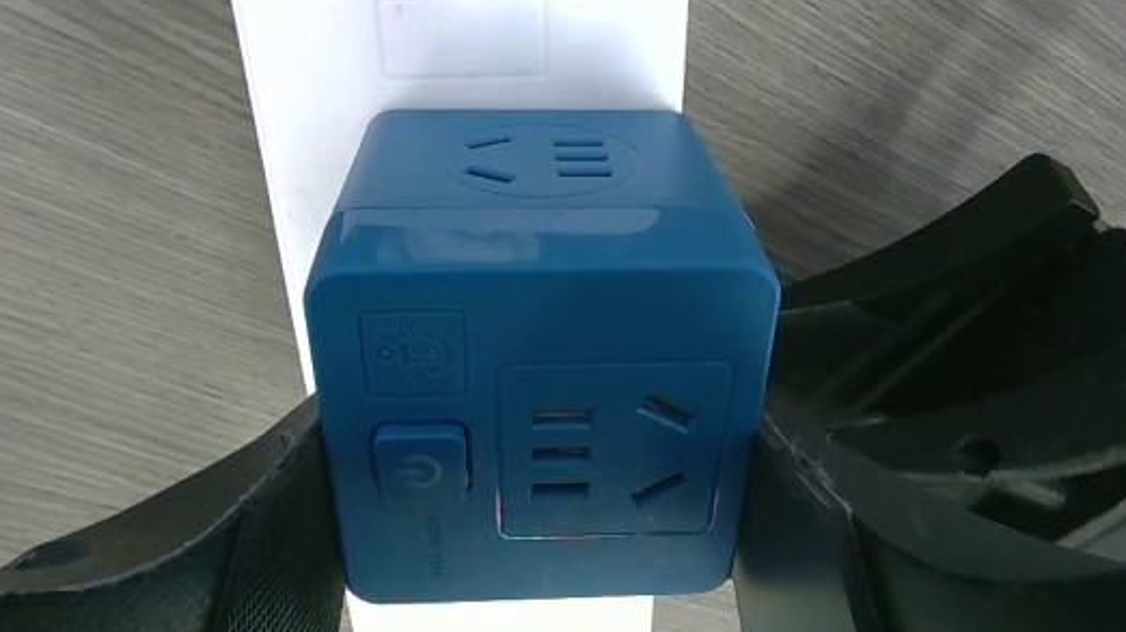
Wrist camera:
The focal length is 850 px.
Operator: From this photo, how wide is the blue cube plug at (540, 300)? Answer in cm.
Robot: About 5.7 centimetres.
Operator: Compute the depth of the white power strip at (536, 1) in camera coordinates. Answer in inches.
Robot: Its depth is about 5.6 inches.
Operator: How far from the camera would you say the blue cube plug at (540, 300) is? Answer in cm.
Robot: The blue cube plug at (540, 300) sits about 10.3 centimetres away.
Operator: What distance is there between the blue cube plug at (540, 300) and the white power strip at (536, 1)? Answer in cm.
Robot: 6.4 centimetres
